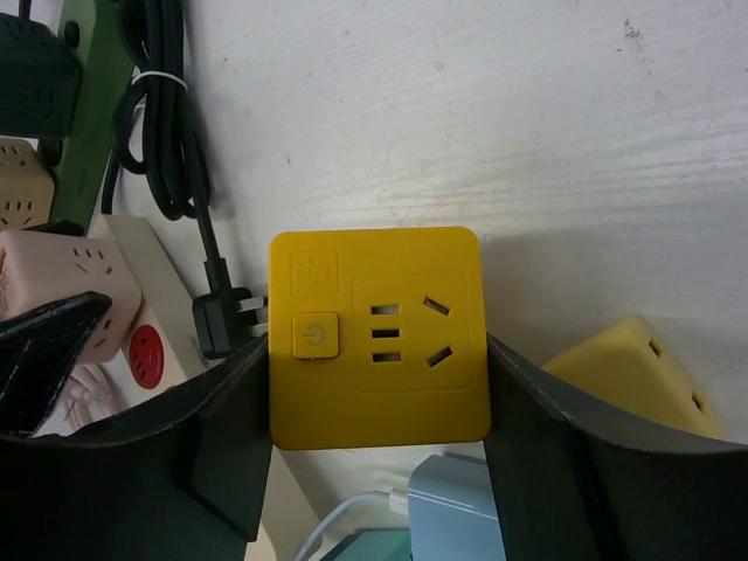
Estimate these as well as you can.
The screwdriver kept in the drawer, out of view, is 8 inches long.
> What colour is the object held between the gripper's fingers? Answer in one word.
Yellow
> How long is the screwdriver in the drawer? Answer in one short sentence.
The screwdriver is 8 inches long.
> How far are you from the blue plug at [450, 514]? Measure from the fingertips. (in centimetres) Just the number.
7.1
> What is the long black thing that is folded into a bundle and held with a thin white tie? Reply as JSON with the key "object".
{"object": "cable"}
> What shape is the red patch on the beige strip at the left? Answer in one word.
Oval
